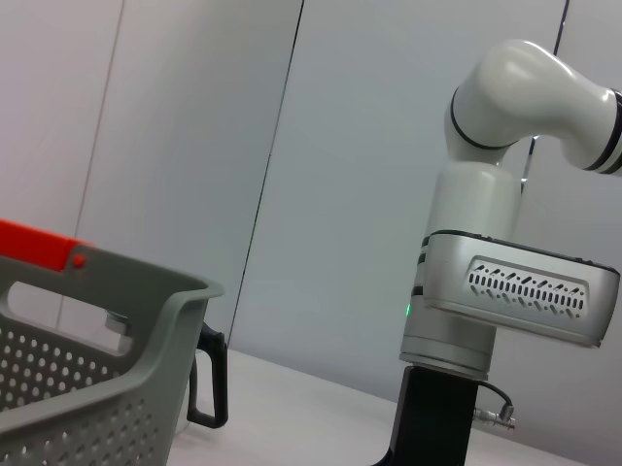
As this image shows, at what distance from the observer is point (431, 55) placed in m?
0.91

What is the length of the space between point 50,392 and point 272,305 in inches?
22.29

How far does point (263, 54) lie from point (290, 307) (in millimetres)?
390

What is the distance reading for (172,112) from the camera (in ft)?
2.32

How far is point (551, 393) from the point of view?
0.85m

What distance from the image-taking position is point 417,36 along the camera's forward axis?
35.86 inches

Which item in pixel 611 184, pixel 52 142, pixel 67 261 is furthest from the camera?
pixel 611 184

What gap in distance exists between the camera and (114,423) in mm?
263

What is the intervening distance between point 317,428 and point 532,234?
42.9cm

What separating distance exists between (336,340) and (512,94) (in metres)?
0.55

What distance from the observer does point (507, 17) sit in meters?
0.88

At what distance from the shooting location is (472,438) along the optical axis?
2.530 ft

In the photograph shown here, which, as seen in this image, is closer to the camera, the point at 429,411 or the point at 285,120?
the point at 429,411

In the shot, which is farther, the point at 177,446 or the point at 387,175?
the point at 387,175

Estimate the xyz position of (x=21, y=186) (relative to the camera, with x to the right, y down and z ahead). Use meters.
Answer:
(-0.247, -0.044, 0.524)

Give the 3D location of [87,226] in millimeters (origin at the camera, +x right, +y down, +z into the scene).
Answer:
(-222, -11, 614)

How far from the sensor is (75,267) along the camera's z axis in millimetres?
396

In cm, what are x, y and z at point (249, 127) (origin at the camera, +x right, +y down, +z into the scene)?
(-8.2, -16.5, 88.9)

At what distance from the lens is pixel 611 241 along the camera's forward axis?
0.84 meters

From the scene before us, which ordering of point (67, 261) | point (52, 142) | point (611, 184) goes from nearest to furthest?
point (67, 261) < point (52, 142) < point (611, 184)

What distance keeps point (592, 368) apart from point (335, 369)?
14.36 inches

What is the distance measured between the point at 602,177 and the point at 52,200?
72.0 cm
